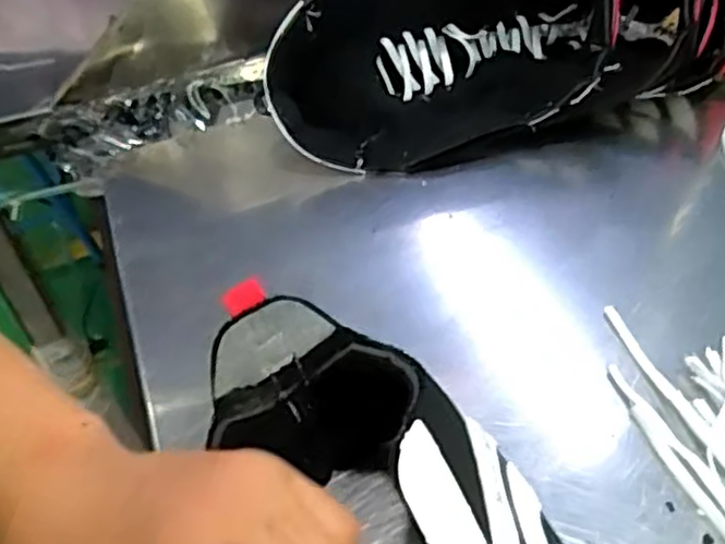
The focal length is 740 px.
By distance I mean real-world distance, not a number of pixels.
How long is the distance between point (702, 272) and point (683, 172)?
0.251 feet

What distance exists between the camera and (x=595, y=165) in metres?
0.511

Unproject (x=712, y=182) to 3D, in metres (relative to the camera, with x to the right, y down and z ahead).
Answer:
(0.244, -0.062, 0.483)

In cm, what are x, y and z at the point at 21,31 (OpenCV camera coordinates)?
(-37.7, -27.3, 85.0)

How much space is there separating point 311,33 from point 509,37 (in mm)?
179

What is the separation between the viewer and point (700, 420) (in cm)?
35.2

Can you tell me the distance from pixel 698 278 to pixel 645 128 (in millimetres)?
154

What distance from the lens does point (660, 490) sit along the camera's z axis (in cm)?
33.5

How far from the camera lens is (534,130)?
51.8 cm

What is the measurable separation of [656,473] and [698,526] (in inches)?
1.11

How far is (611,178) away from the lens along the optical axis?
0.507m

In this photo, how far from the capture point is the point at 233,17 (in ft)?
2.080

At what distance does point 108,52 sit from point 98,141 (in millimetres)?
70

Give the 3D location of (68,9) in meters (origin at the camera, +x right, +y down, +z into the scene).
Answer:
(-0.315, -0.288, 0.817)

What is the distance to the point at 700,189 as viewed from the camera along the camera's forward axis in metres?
0.482

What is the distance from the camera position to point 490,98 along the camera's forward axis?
1.747 feet

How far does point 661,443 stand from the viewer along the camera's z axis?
0.349 meters
